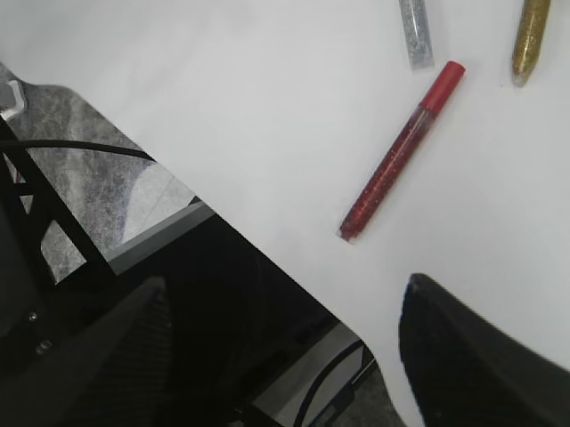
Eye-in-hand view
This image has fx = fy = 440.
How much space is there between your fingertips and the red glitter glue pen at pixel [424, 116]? 19.1 centimetres
